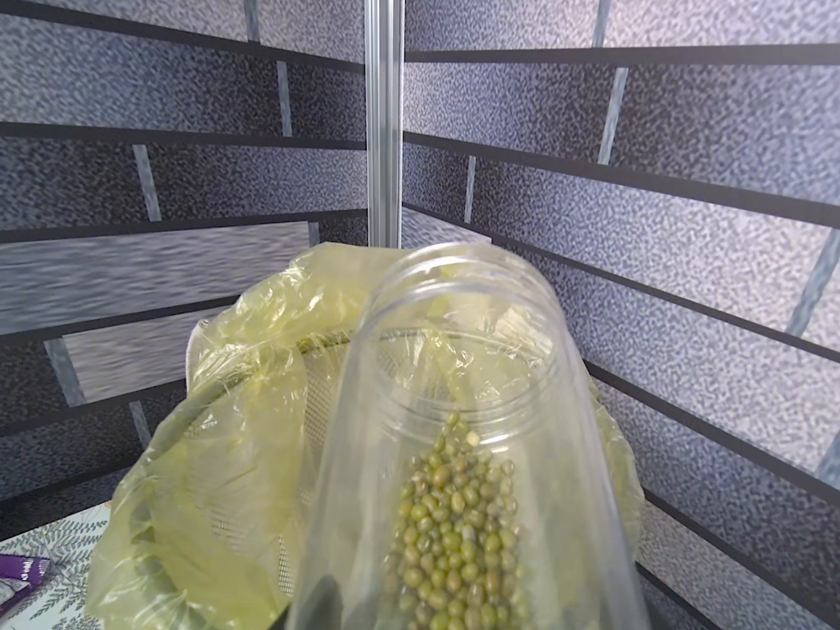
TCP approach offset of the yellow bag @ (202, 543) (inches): 2.3
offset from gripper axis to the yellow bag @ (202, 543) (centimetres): 10.9 to the left / 5.3 down
